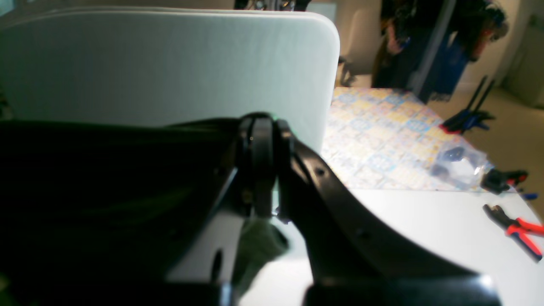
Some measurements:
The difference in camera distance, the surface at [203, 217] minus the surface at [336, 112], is -1012 mm.
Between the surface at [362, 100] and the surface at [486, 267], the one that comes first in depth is the surface at [486, 267].
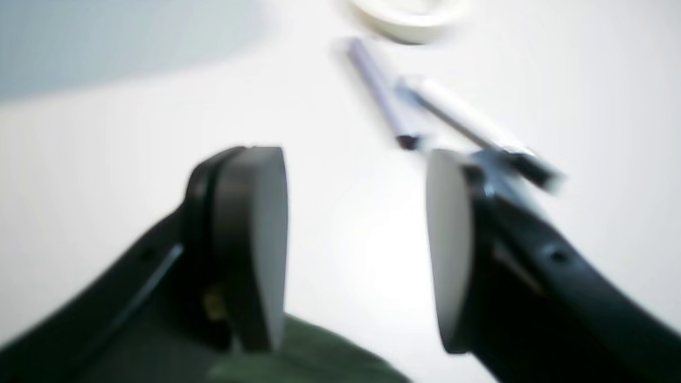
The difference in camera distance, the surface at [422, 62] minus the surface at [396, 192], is 83 mm.
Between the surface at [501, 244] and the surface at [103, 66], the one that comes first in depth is the surface at [501, 244].
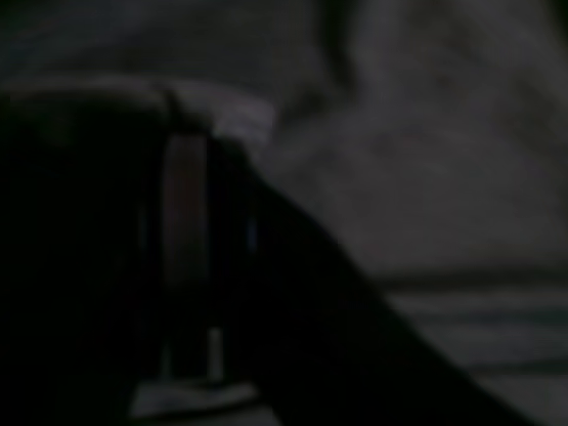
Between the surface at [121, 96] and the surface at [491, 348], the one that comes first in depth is the surface at [121, 96].
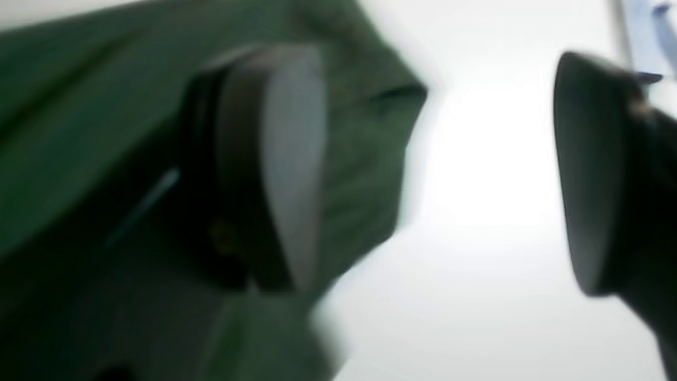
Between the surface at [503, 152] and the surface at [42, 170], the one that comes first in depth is the surface at [42, 170].
